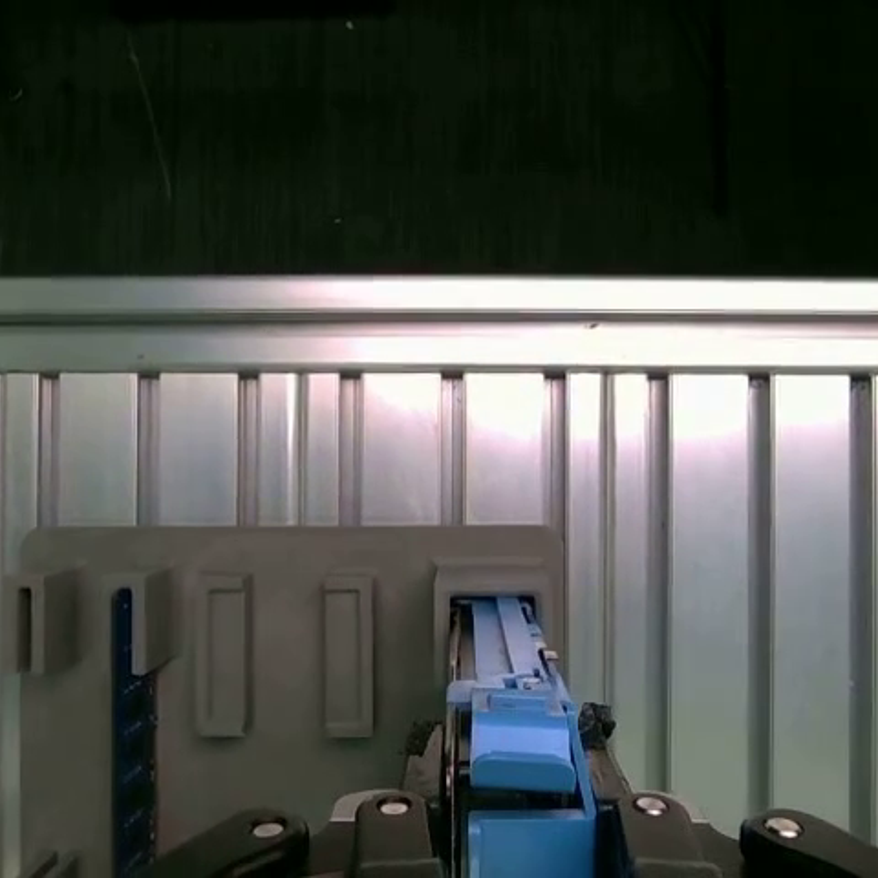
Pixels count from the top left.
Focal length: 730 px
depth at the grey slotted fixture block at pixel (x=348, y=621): 10 in
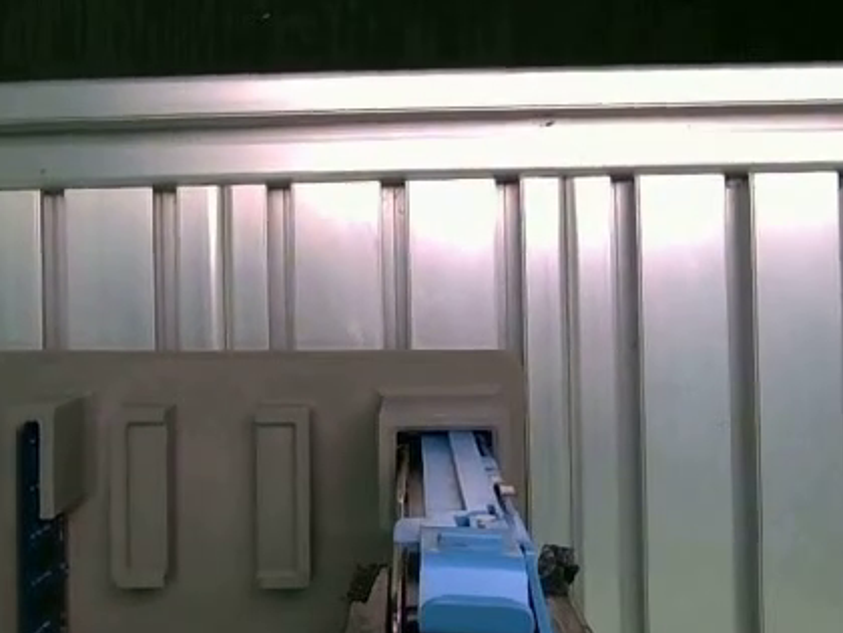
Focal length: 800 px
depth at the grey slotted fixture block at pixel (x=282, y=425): 10 in
